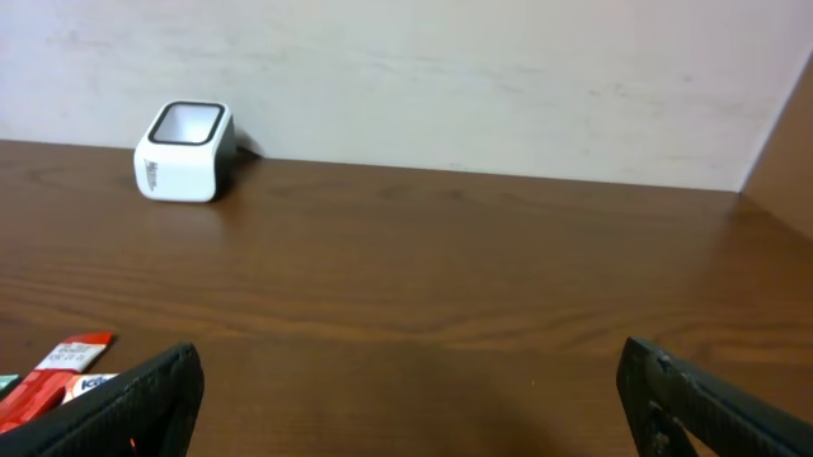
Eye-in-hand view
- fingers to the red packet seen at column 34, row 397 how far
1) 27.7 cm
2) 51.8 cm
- 1
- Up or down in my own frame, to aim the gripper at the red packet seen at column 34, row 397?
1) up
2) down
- 2
